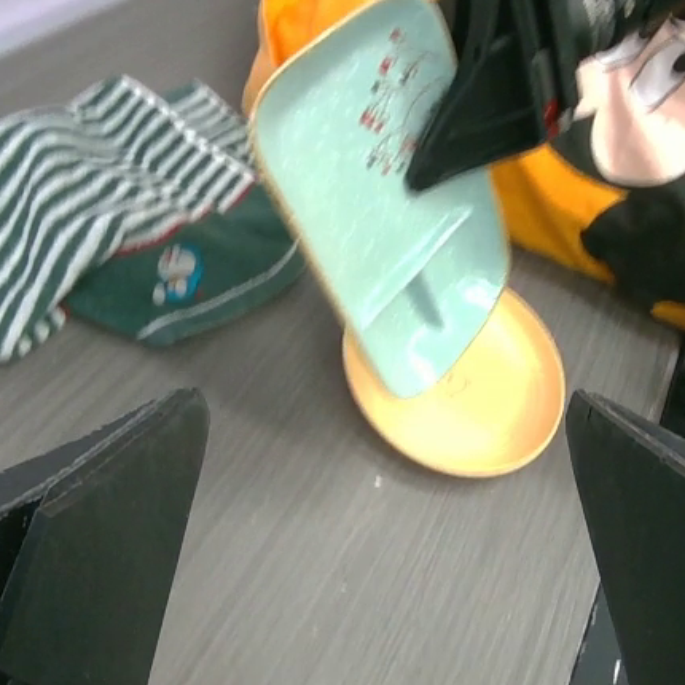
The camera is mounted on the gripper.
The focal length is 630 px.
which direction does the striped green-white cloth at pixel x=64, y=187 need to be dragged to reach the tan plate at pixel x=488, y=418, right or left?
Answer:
right
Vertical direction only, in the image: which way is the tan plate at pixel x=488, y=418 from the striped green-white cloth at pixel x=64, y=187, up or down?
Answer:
down
